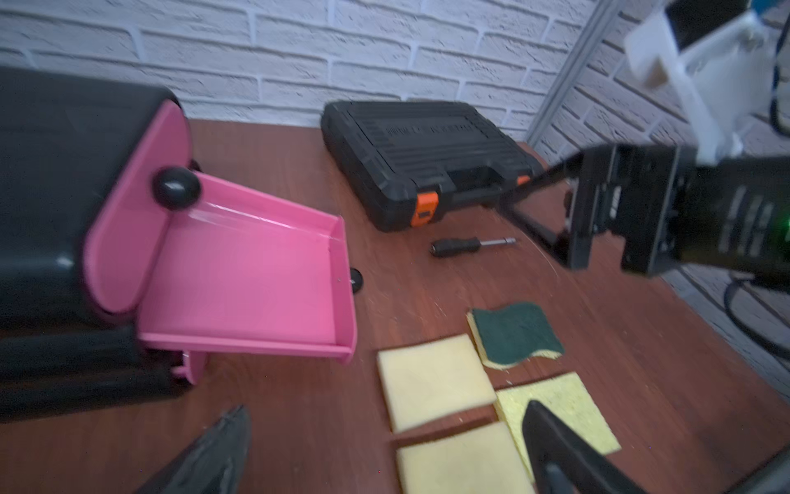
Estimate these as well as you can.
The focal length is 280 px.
Which of the gripper's sides, right or left, faces away from the pale yellow sponge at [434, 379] from the wrist camera's view?
a. left b. right
a
If the pale yellow sponge is the target, is a leftward correction in the camera view the wrong move?
a. yes b. no
a
